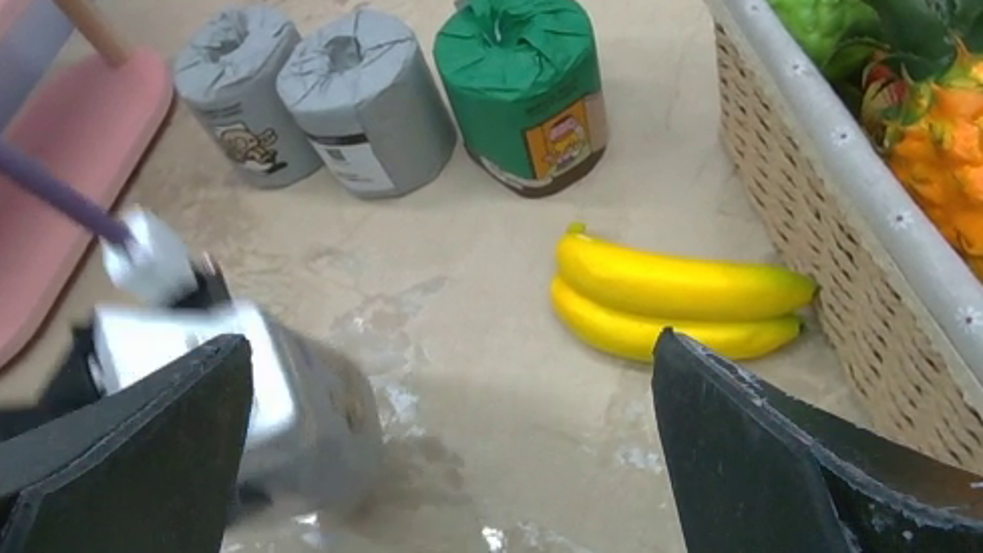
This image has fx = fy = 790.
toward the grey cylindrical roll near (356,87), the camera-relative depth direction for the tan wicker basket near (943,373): farther
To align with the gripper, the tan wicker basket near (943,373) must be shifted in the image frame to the left.
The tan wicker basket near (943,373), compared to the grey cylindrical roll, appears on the right side in the image.
